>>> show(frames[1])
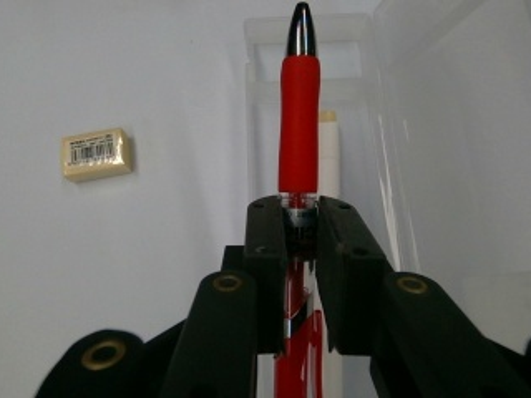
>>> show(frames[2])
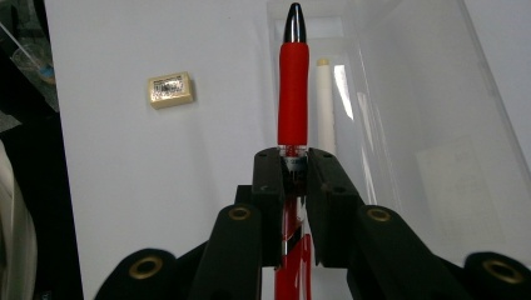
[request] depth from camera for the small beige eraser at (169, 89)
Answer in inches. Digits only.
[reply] 8.4
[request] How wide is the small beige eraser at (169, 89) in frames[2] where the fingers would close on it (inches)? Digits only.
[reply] 1.4
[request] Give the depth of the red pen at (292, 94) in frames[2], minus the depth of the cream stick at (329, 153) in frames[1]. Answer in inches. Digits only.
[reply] -4.1
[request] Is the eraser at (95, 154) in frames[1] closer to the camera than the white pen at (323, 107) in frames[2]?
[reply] yes
